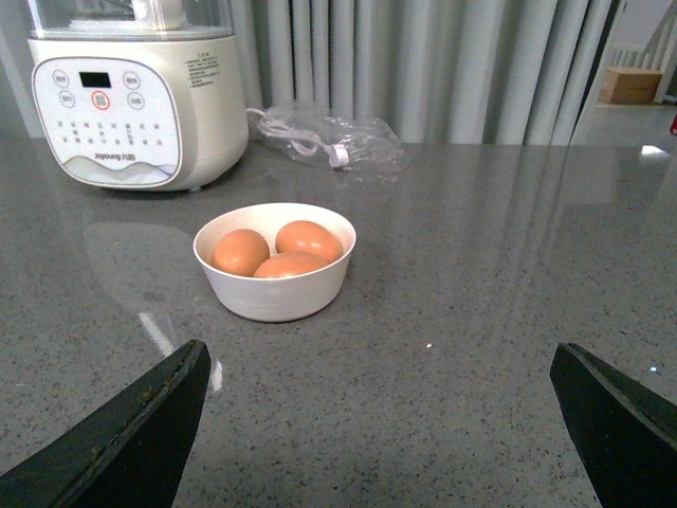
**Relative to the TCP, is the white kitchen appliance at 140,101 off to the right?**
no

**Hey, is the egg at 299,235 within 51 cm of your fingertips right now?**
yes

**How far forward of the tool tip is the white bowl at 288,298, along the tool axis?**
15.2 cm

**How much lateral travel brings the tool tip in line with the white bowl at 288,298?**
4.2 cm left

**From the fingertips, how far forward (along the gripper axis) is the white kitchen appliance at 140,101?**
36.3 cm

